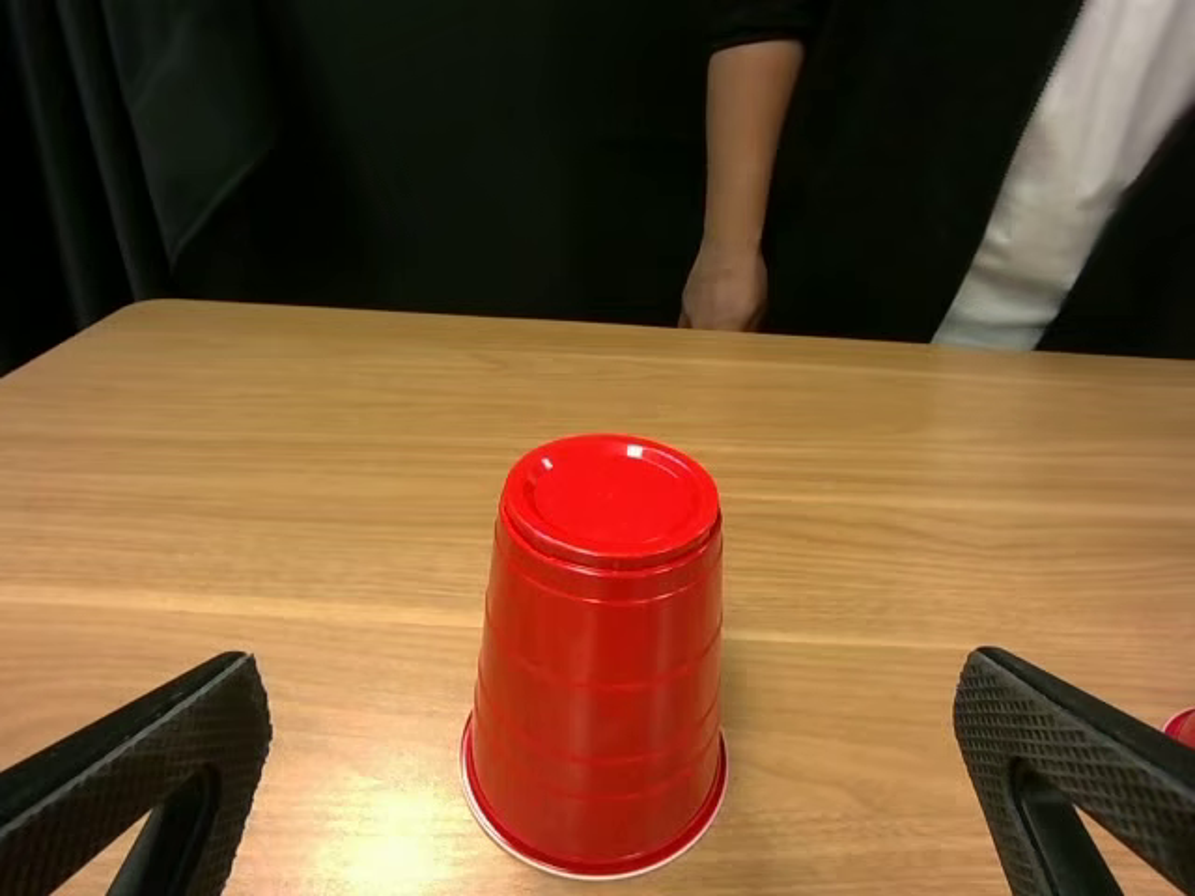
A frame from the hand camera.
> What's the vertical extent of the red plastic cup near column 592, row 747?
11.2 cm
